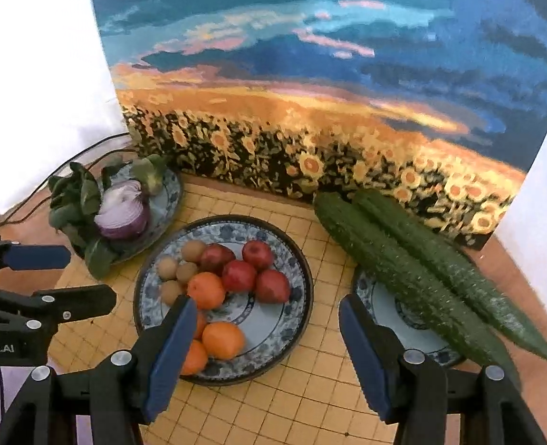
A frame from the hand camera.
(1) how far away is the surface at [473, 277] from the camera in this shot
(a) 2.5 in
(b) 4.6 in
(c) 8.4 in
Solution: c
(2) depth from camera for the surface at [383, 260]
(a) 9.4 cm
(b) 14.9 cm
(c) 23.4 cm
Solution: c
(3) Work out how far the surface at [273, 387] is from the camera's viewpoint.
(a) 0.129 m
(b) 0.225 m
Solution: b
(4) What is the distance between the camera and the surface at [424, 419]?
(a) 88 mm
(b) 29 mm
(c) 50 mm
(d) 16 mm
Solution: c
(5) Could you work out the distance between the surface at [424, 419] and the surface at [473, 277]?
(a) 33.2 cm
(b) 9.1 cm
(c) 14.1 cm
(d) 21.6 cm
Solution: d
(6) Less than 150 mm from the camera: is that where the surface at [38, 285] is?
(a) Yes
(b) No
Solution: b
